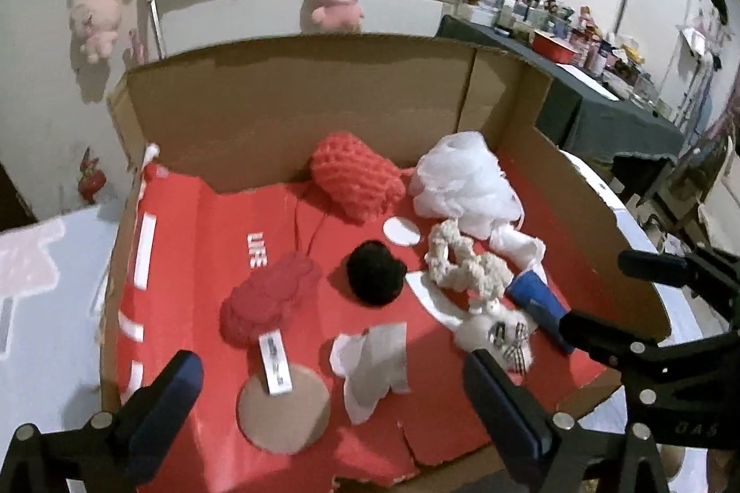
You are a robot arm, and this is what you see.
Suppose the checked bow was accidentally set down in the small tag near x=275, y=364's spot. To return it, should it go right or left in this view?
right
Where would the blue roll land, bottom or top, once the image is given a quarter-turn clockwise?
bottom
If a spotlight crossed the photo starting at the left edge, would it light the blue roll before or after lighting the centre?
after
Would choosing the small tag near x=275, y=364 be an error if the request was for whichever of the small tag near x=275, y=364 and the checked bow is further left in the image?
no
